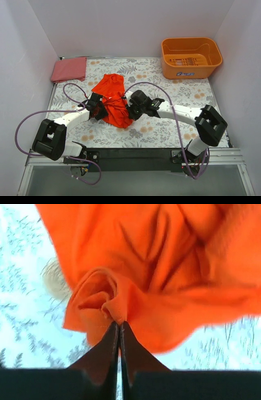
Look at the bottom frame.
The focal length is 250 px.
1. Looking down the gripper's axis, how far ahead of the tips is the shirt at (x=172, y=236) in cm? A rough figure will do.
6 centimeters
2. Would you need to slide right to line up with the shirt at (x=172, y=236)? Answer yes or no.
yes
